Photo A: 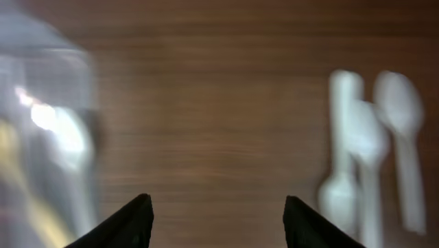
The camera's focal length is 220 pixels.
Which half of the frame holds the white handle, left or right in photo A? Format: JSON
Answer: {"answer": "right"}
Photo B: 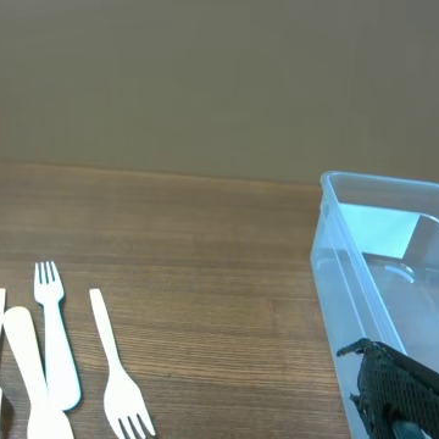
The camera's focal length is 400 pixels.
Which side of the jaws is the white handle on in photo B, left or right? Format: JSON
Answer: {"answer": "left"}
